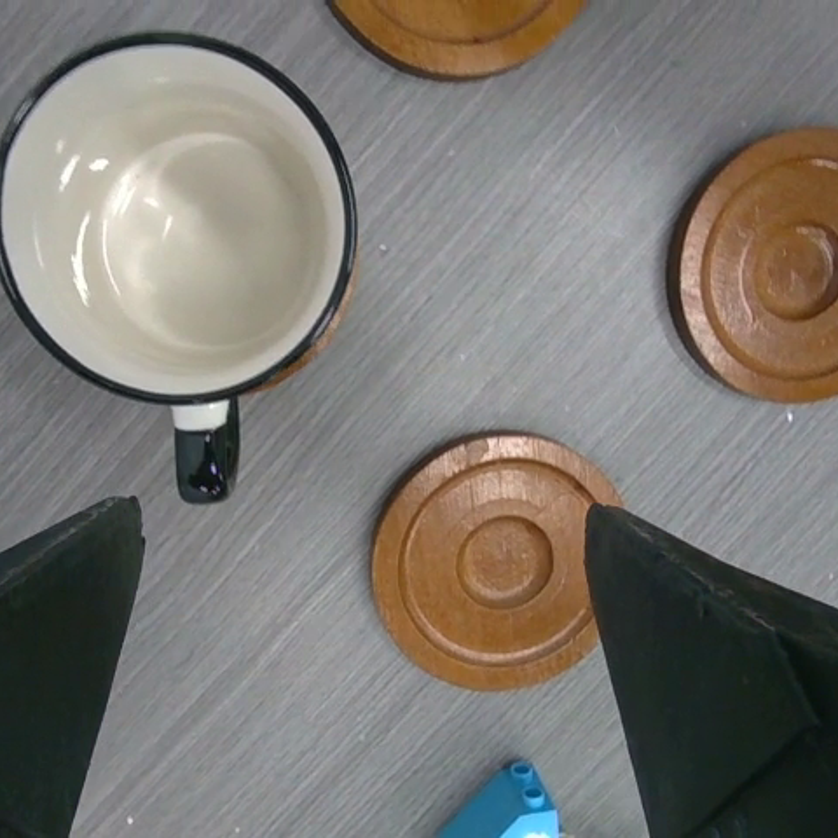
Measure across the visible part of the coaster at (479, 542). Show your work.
Real size ≈ 10.7 cm
Edges: (469, 686), (512, 435)
Size in pixels = sqrt((512 - 469)^2 + (686 - 435)^2) = 255 px
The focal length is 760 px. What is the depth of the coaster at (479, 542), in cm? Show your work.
Distance from the camera = focal length * real size / size in pixels = 760 * 10.7 / 255 = 31.9 cm
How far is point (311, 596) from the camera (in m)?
0.312
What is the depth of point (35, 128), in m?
0.177
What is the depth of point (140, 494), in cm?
29.7
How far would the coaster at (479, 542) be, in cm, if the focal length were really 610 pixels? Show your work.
Distance from the camera = focal length * real size / size in pixels = 610 * 10.7 / 255 = 25.6 cm
